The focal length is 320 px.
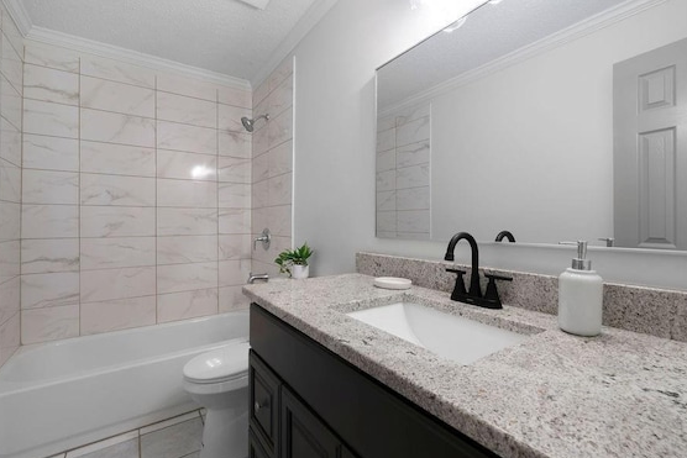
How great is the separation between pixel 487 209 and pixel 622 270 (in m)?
0.36

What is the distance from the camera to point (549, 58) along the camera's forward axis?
33.6 inches

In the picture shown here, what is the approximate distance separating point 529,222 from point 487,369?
1.80 ft

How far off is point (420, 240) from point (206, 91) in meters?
2.25

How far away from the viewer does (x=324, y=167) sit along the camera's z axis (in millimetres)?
1723

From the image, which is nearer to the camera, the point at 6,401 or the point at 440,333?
the point at 440,333

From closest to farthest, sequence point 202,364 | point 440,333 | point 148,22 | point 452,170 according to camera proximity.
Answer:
point 440,333, point 452,170, point 202,364, point 148,22

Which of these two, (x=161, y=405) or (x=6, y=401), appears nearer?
(x=6, y=401)

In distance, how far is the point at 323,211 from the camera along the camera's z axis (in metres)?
1.74

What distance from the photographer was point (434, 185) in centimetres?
115

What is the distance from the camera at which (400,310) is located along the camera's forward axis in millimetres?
984

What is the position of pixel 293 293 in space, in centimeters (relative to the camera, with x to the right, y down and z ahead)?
(-16, 21, 100)

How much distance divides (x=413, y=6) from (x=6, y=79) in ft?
7.14

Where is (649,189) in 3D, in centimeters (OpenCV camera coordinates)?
(65, -8, 68)

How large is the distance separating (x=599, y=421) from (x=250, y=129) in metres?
2.64

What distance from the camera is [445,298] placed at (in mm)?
946

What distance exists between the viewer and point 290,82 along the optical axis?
205cm

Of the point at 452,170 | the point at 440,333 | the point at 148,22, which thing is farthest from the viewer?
the point at 148,22

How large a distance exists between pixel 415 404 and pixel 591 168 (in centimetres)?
70

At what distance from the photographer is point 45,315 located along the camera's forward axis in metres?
1.98

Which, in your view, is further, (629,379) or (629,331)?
(629,331)

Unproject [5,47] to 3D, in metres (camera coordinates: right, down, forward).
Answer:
(-1.82, -0.98, 1.69)

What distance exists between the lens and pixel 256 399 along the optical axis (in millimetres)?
1014
